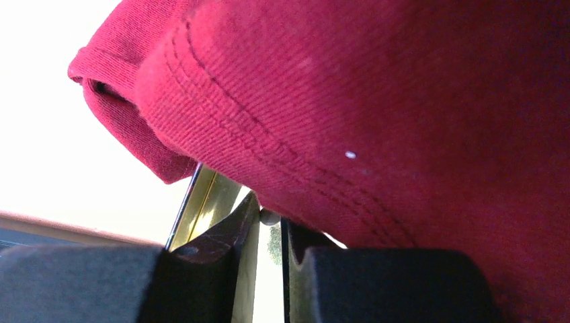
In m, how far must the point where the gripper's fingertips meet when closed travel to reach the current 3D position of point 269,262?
0.047

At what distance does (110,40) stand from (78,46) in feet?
0.282

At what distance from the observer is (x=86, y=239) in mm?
168

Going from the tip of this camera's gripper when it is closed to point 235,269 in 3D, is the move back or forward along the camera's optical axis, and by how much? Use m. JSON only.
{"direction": "back", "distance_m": 0.081}

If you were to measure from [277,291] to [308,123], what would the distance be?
141mm

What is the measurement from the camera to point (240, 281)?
7.4 centimetres

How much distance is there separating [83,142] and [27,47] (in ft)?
0.205

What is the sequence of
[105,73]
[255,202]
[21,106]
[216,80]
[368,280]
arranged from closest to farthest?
[368,280]
[216,80]
[105,73]
[255,202]
[21,106]

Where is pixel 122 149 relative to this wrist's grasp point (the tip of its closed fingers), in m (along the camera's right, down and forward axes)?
(-0.088, -0.026, 0.020)

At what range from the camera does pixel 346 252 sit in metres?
0.034

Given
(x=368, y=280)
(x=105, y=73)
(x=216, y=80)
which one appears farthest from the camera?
(x=105, y=73)

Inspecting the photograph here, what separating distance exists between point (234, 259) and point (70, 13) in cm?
18.1

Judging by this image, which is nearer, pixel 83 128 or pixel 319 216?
pixel 319 216

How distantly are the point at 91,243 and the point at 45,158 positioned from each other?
0.188 ft

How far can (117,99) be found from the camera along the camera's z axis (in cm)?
10.8

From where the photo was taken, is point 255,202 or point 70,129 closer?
point 255,202

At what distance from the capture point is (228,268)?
6.2cm

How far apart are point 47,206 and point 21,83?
7.4 cm

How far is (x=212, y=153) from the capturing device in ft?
0.243

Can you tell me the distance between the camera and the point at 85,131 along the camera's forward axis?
16.8cm

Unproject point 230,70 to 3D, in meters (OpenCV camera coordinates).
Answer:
(-0.011, -0.020, 0.064)

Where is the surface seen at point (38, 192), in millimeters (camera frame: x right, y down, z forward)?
(-145, 19, 170)

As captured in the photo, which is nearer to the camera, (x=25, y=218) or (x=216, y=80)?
(x=216, y=80)

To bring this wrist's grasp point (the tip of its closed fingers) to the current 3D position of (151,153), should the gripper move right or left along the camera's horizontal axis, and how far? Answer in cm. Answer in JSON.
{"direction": "left", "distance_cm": 4.9}

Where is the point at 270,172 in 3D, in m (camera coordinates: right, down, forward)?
(-0.003, 0.003, 0.071)

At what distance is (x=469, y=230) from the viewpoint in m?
0.063

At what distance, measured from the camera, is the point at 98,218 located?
172mm
